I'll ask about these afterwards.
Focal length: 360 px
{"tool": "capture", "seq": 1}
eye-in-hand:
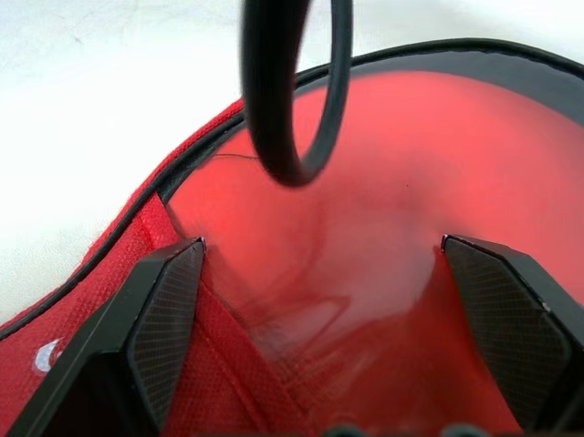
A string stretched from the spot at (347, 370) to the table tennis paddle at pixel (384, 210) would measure 0.047 m.
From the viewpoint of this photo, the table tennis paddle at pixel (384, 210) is 0.107 m away.
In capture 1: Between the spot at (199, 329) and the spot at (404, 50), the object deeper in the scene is the spot at (404, 50).
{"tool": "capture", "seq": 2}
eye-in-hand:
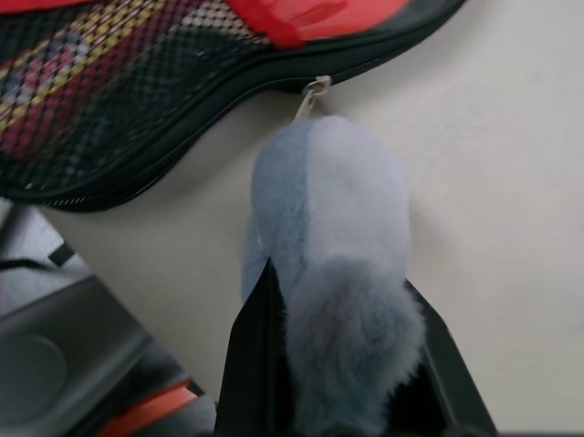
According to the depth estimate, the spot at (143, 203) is 0.161 m from the camera.
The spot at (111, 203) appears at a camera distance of 0.159 m.
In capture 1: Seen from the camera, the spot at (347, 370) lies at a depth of 0.087 m.
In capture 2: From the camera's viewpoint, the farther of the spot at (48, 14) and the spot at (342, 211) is the spot at (48, 14).
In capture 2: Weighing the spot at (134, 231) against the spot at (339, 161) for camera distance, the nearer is the spot at (339, 161).
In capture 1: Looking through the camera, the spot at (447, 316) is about 0.093 m away.
